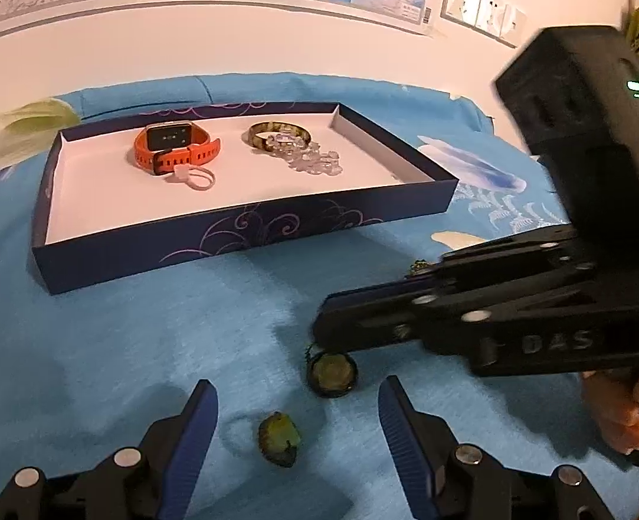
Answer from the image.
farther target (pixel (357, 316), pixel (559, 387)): pixel (559, 387)
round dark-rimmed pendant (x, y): (331, 373)
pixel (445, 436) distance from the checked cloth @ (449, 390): not in the image
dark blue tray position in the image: (235, 241)
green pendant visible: true
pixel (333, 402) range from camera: 0.143 meters
